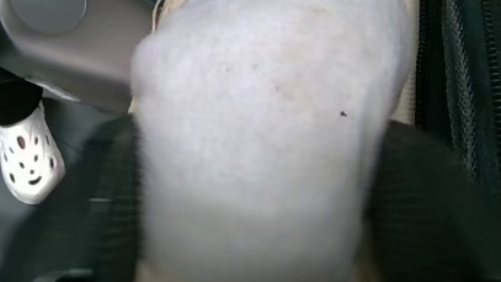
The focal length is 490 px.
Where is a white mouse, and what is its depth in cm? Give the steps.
Pixel: (267, 83)
Opposite edges: (141, 145), (384, 128)
Size in pixels = √((384 − 141)² + (145 − 128)²) = 244 px
True size ≈ 3.9 cm
Depth = focal length × true size / size in pixels = 490 × 3.9 / 244 = 7.8 cm
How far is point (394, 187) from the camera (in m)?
0.07
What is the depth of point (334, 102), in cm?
7.6
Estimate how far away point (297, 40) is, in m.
0.08
